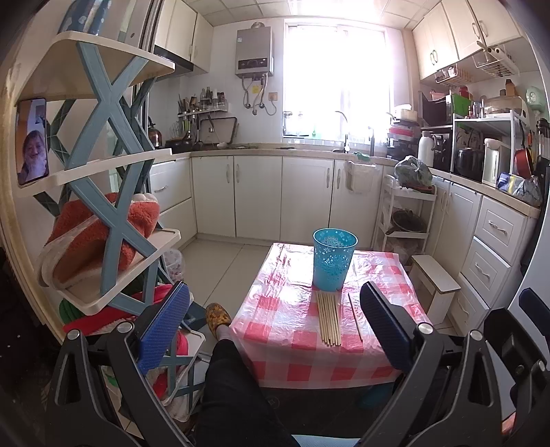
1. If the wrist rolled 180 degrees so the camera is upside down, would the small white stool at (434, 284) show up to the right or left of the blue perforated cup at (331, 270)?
left
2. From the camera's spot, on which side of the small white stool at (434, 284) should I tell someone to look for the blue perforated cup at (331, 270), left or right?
left
